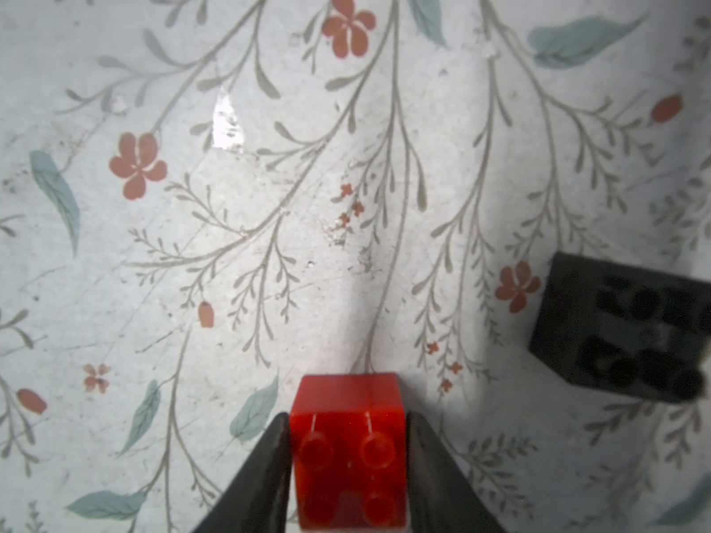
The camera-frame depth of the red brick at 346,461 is 84 mm.
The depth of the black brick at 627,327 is 81 mm.
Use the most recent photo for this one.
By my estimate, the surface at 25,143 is 90 mm from the camera.
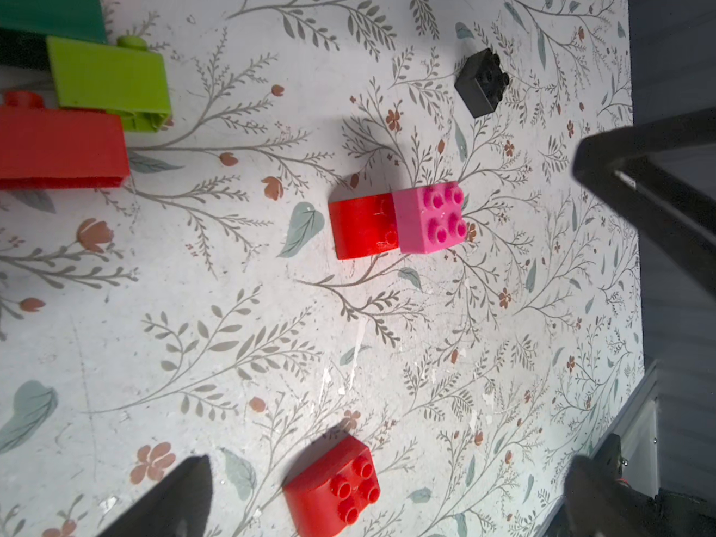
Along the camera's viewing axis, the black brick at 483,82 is 265 mm out.
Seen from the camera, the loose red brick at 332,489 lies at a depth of 200 mm.
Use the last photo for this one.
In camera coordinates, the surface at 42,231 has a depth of 143 mm.
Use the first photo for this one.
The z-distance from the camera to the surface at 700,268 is 93 mm.
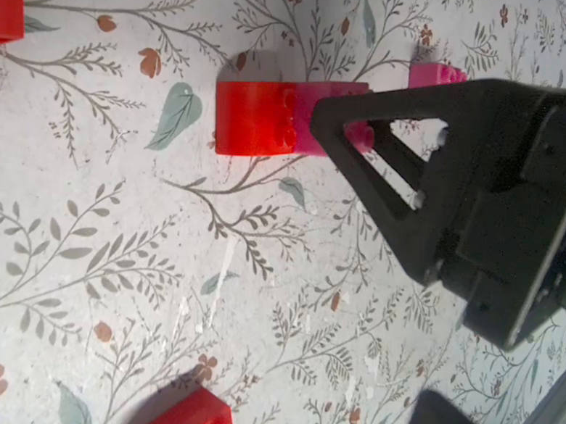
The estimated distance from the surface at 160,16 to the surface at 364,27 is 149 mm.
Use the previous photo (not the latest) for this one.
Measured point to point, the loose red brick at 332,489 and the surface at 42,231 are 171 mm apart.
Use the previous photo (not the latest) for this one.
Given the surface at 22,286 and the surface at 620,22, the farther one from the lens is the surface at 620,22.
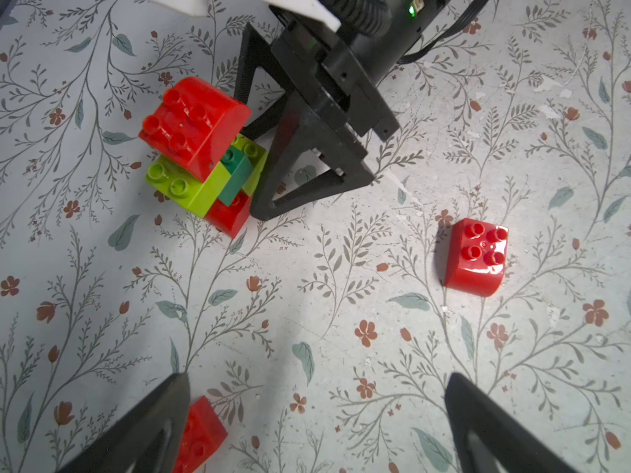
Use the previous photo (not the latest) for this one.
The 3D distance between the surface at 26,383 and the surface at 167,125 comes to 108 mm.
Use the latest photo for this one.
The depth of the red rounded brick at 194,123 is 130 mm.
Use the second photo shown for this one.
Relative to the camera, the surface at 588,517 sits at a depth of 81 mm.
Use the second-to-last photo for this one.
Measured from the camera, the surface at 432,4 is 354 mm away.
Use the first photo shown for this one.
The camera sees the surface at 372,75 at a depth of 86 mm.
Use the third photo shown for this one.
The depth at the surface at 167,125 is 202 mm.
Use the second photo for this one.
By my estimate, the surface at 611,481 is 78 mm from the camera.
